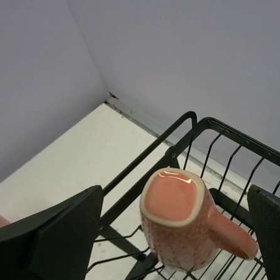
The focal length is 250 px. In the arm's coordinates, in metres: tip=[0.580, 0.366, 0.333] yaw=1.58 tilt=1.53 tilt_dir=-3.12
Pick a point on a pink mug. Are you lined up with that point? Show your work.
Pink mug: pixel (180, 221)
Spot straight below the gripper: (178, 200)
Error right in the image ≈ 0.001 m
Error up in the image ≈ -0.013 m
Image right, in the arm's axes = (cos(yaw), sin(yaw)) = (cos(1.58), sin(1.58)) = (-0.009, 1.000)
Image up, in the arm's axes = (-sin(yaw), cos(yaw)) = (-1.000, -0.009)
Move = error right × image right + error up × image up = 0.001 × (-0.009, 1.000) + (-0.013) × (-1.000, -0.009) = (0.013, 0.001) m
Goal = tip + move = (0.580, 0.366) + (0.013, 0.001) = (0.593, 0.367) m
Distance to move = √(0.013² + 0.001²) = 0.013 m
Lined up (within 0.02 m)? 0.013 < 0.02, so yes
